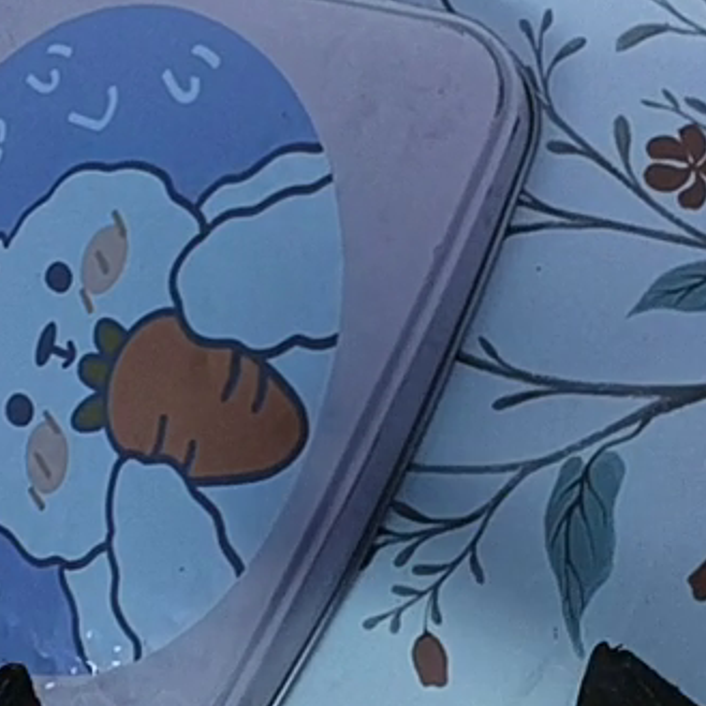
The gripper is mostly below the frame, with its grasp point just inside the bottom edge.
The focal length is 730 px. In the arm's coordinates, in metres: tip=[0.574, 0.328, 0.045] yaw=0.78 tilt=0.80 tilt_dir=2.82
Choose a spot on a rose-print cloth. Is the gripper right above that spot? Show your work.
Rose-print cloth: at (700, 453)
Where the gripper would land: (386, 665)
Error right in the image ≈ 0.055 m
Error up in the image ≈ 0.033 m
Image right, in the arm's axes = (cos(yaw), sin(yaw)) = (cos(0.78), sin(0.78)) = (0.711, 0.703)
Image up, in the arm's axes = (-sin(yaw), cos(yaw)) = (-0.703, 0.711)
Move = error right · image right + error up · image up = 0.055 · (0.711, 0.703) + 0.033 · (-0.703, 0.711) = (0.016, 0.062) m
Target = tip + move = (0.574, 0.328) + (0.016, 0.062) = (0.590, 0.390) m
Distance to move = √(0.016² + 0.062²) = 0.064 m
Lined up (within 0.02 m)? 0.064 ≥ 0.02, so no
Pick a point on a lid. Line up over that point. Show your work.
Lid: at (181, 232)
Where the gripper would land: (386, 665)
Error right in the image ≈ -0.037 m
Error up in the image ≈ 0.084 m
Image right, in the arm's axes = (cos(yaw), sin(yaw)) = (cos(0.78), sin(0.78)) = (0.711, 0.703)
Image up, in the arm's axes = (-sin(yaw), cos(yaw)) = (-0.703, 0.711)
Move = error right · image right + error up · image up = -0.037 · (0.711, 0.703) + 0.084 · (-0.703, 0.711) = (-0.085, 0.034) m
Target = tip + move = (0.574, 0.328) + (-0.085, 0.034) = (0.489, 0.362) m
Distance to move = √((-0.085)² + 0.034²) = 0.092 m
Lined up already (within 0.02 m)? 0.092 ≥ 0.02, so no
